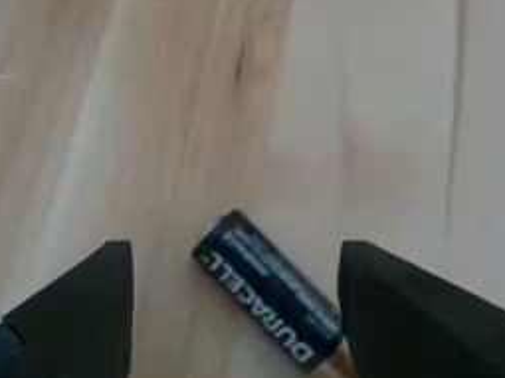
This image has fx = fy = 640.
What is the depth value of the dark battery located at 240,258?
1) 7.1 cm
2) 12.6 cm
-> 2
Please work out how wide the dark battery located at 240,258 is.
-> 1.2 cm
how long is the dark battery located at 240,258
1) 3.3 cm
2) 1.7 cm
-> 1
